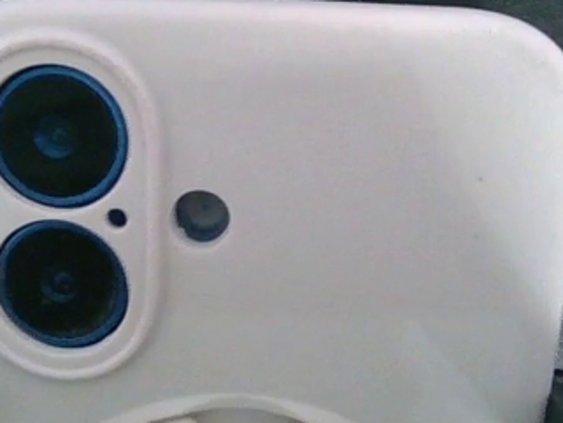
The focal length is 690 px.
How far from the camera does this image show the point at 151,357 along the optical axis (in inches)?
3.20

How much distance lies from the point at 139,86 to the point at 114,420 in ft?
0.131

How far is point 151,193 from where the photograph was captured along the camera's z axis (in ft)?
0.250

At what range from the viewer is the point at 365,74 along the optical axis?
75 millimetres

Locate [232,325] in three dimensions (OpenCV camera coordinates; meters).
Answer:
(-0.006, 0.013, 0.081)

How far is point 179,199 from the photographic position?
0.078 metres

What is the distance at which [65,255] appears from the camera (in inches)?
3.08

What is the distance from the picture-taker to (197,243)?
7.9 cm

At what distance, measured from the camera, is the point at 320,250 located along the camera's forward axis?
7.9 cm

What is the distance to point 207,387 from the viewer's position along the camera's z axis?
8.3 centimetres

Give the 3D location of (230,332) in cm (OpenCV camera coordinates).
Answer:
(-0.6, 1.4, 8.1)

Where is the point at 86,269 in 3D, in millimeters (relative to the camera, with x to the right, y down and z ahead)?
(-22, 7, 79)

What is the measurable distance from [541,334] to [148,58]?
0.055 metres

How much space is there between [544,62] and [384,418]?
0.045 meters

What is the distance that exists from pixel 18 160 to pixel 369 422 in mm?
51

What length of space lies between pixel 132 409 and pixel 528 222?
5.1 cm

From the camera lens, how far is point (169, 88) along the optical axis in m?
0.074
